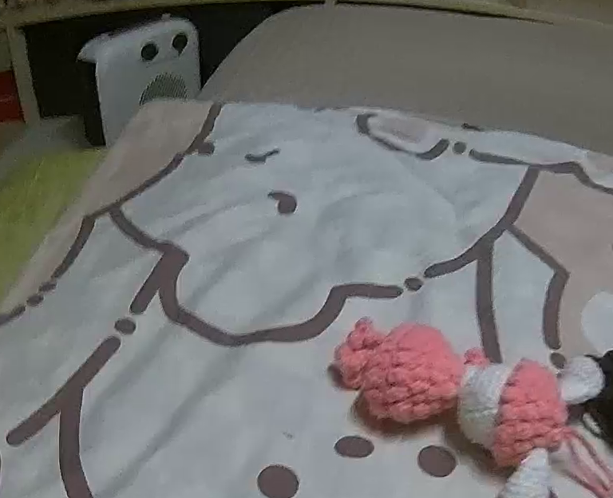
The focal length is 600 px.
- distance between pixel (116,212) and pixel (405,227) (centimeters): 22.5
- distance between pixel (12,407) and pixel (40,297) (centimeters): 9.6
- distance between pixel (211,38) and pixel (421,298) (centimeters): 87.6
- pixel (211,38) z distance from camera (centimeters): 109.3
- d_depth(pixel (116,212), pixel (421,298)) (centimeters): 7.4
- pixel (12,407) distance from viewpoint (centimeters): 29.4
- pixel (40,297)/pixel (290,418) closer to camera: pixel (290,418)
